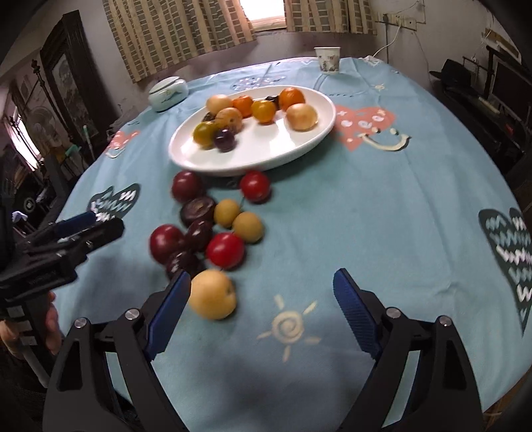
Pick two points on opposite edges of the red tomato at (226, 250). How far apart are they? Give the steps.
True size ≈ 3.1 cm
Edges: (211, 240), (241, 260)
Apparent size = √((241 − 211)² + (260 − 240)²) = 36 px
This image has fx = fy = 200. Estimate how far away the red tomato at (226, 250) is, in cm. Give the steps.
Distance from the camera = focal length × true size / apparent size = 200 × 3.1 / 36 = 17.2 cm
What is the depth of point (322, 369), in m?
0.108
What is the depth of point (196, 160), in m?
0.280
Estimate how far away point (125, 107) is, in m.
1.227
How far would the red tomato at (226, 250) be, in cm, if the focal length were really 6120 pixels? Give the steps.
Distance from the camera = focal length × true size / apparent size = 6120 × 3.1 / 36 = 527.0 cm
